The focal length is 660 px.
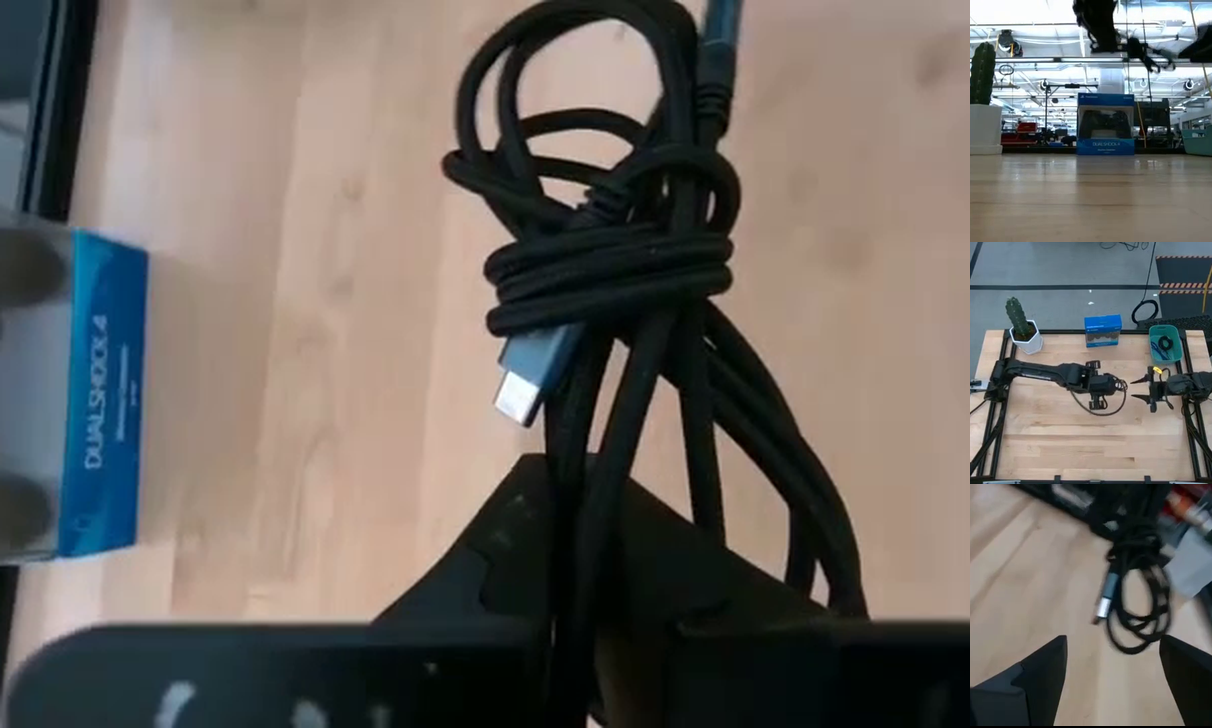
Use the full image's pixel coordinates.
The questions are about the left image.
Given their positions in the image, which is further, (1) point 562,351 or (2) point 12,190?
(2) point 12,190

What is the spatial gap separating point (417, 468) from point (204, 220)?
0.617ft

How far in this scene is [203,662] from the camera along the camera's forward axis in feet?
0.12

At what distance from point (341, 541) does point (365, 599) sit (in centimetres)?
3.0

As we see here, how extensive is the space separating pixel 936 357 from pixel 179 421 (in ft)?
1.19

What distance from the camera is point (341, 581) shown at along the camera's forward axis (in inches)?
12.60

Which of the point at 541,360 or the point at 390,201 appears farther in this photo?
the point at 390,201

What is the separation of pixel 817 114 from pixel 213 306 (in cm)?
31.1

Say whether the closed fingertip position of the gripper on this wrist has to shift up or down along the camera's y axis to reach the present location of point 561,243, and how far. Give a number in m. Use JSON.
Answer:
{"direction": "up", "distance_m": 0.037}

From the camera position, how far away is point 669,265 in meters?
0.09

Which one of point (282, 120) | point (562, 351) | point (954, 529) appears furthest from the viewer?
point (282, 120)

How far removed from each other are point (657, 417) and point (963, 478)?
0.12 m

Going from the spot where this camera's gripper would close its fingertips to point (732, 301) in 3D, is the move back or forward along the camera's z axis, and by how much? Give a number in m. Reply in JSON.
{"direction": "forward", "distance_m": 0.164}

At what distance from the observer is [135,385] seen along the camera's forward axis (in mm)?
368

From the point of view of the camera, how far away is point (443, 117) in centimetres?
32.7

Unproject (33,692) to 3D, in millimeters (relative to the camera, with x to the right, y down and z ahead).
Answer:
(-25, 19, 37)

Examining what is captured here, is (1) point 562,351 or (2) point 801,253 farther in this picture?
(2) point 801,253

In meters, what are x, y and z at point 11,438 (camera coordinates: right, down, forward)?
(-0.220, 0.034, 0.307)

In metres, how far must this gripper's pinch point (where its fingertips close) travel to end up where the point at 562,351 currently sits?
0.03

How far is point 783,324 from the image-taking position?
26.6cm

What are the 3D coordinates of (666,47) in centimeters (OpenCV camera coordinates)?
(2.7, -4.7, 9.6)

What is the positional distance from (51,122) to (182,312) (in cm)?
15.0

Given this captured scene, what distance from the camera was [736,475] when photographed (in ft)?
0.87

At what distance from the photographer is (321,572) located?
324 mm

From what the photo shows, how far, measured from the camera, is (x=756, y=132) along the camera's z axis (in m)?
0.28

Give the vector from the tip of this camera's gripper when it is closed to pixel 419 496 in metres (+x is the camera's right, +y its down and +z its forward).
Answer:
(-0.044, 0.043, 0.202)

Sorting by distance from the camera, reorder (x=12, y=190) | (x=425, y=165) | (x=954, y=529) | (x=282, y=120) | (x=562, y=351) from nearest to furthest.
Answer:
(x=562, y=351)
(x=954, y=529)
(x=425, y=165)
(x=282, y=120)
(x=12, y=190)
